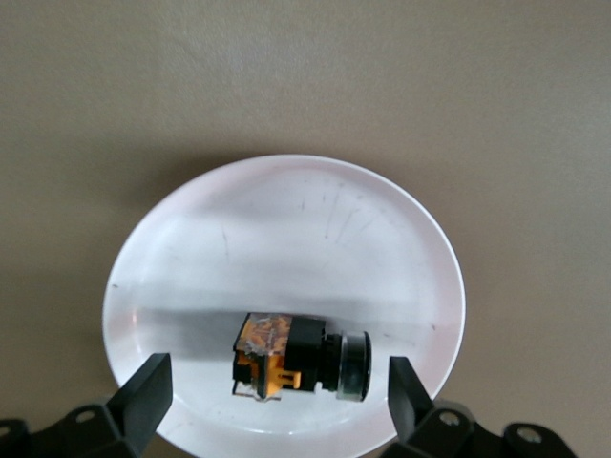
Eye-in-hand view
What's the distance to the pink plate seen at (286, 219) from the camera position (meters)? 0.188 metres
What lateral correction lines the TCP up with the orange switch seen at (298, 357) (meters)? right 0.006 metres
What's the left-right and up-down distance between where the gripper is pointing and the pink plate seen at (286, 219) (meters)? right 0.000 metres and up 0.062 metres
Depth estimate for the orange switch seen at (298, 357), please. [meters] 0.175 metres
